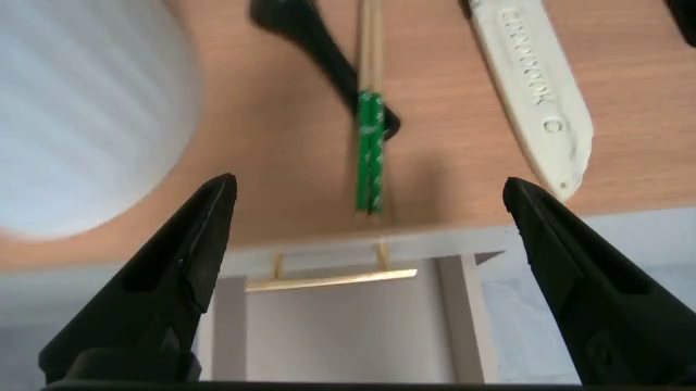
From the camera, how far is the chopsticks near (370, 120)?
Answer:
23.5 centimeters
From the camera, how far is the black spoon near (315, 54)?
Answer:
25.9 centimeters
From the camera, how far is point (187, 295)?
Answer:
8.4 centimeters
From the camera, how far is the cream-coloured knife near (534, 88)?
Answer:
23.6 centimeters
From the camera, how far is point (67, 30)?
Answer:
13.6 centimeters
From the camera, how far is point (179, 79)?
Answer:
21.3 centimeters
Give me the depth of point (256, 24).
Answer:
28.1 centimeters
